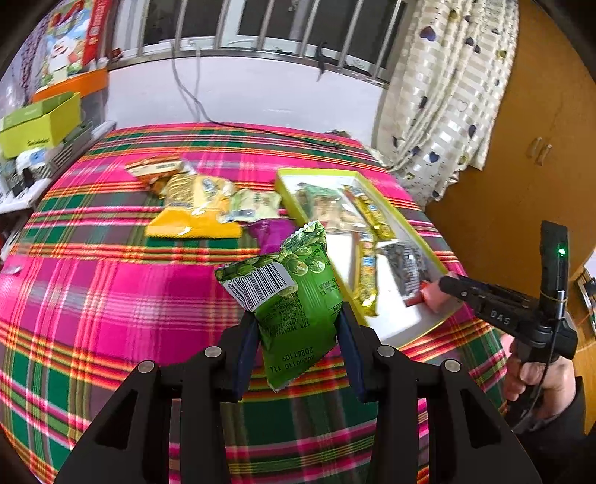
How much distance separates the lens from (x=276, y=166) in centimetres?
40.1

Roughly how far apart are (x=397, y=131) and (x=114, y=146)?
88.2 centimetres

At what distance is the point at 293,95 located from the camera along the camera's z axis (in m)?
0.652

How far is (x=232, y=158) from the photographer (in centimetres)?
39.4

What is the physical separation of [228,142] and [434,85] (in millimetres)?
736

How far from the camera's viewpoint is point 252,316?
101 millimetres

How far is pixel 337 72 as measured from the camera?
606 mm

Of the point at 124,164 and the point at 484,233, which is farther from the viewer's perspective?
the point at 484,233

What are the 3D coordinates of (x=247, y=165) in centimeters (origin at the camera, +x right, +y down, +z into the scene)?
(-8.7, -15.1, 38.4)

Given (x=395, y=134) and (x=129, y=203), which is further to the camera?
(x=395, y=134)

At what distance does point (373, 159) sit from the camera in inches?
22.07

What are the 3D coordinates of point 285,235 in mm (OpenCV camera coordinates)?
(-11, -15, 234)

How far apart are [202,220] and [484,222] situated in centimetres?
105.2

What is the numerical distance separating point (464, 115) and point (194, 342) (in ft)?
3.448

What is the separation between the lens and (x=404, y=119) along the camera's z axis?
66.5 cm

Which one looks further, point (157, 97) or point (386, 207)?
point (157, 97)

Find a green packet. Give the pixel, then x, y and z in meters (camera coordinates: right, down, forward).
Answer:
(298, 298), at (0.001, 0.022, 0.101)

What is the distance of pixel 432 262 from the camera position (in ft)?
0.875
